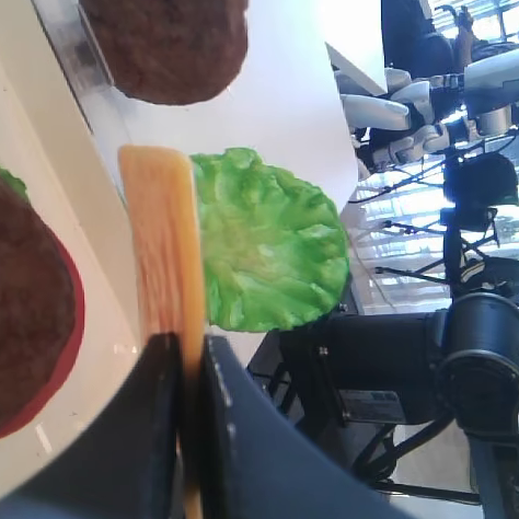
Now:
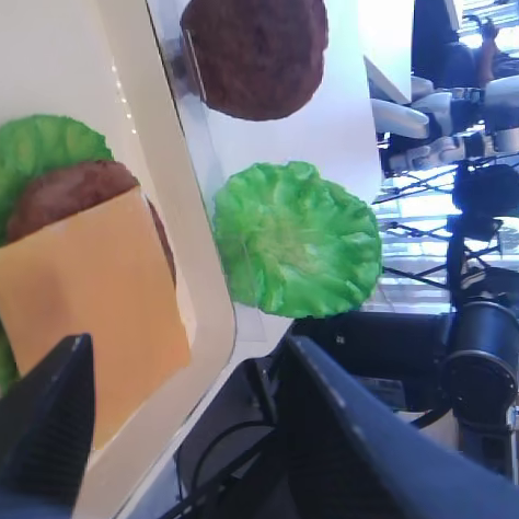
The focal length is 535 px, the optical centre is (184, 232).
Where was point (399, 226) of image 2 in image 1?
[393, 224]
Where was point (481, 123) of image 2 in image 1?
[463, 108]
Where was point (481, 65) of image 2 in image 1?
[459, 53]
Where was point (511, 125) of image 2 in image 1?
[494, 107]
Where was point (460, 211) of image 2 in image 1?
[453, 204]
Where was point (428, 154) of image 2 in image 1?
[412, 145]
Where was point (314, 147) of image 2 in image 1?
[274, 139]
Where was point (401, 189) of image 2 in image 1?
[393, 188]
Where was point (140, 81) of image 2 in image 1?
[27, 64]
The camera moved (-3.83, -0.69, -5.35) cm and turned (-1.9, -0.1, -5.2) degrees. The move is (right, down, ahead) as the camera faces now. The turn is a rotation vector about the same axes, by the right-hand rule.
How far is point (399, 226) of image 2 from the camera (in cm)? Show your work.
Same point in image 1: (393, 224)
Lens distortion: small
Corrected for the turn = (393, 224) rotated by (1.9, 0.1, 5.2) degrees = (395, 225)
Parallax in x = 395 - 399 = -4 px, too small to triangulate
Estimated depth ≈ 359.0 cm
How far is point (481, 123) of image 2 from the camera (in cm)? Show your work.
Same point in image 1: (463, 108)
Lens distortion: small
Corrected for the turn = (463, 108) rotated by (1.9, 0.1, 5.2) degrees = (477, 115)
Parallax in y = 115 - 123 = -8 px, too small to triangulate
Estimated depth ≈ 131.9 cm
